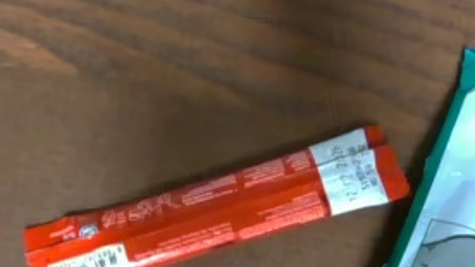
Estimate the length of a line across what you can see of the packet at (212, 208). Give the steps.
True size ≈ 2.7 cm
Edges: (204, 181), (224, 245)
Size in the image = √((224 - 204)² + (245 - 181)²) = 67 px
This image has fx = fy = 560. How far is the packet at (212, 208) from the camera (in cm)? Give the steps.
Distance = focal length · true size / size in the image = 560 · 2.7 / 67 = 22.6 cm
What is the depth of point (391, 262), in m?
0.22
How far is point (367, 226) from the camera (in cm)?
23.7
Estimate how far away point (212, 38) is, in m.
0.24
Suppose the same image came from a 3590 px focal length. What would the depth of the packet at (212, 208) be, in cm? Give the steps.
Distance = focal length · true size / size in the image = 3590 · 2.7 / 67 = 144.7 cm
